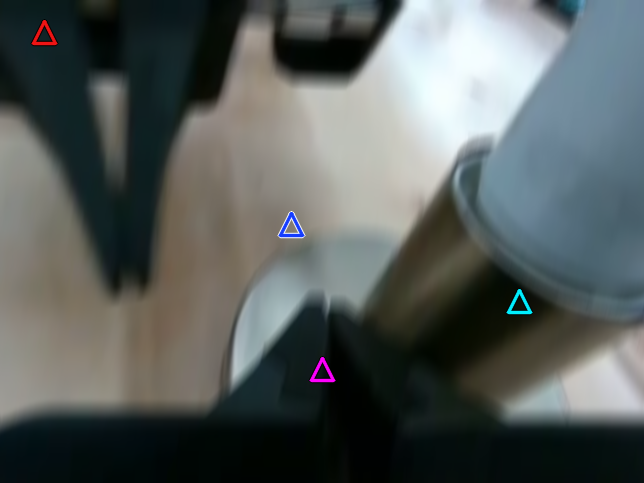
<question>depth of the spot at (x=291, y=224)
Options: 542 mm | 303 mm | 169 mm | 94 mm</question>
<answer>169 mm</answer>
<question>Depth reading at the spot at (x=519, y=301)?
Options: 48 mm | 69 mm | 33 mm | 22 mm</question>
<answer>69 mm</answer>
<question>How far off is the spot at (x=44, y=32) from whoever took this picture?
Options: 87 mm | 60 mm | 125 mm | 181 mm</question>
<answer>87 mm</answer>
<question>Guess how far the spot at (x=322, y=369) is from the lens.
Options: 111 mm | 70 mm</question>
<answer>70 mm</answer>
